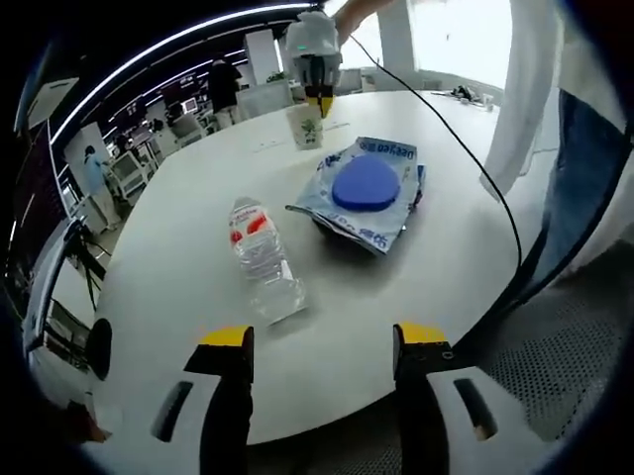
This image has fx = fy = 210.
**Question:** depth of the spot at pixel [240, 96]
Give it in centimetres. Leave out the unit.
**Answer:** 130.2

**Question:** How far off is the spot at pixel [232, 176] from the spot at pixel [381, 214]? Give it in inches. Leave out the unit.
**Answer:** 13.9

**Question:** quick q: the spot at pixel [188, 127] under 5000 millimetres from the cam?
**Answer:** Yes.

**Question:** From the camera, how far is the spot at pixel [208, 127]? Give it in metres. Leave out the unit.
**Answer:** 2.280

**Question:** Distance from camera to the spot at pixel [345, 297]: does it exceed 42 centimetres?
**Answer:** No.

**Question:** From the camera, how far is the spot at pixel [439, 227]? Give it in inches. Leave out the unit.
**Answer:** 9.2

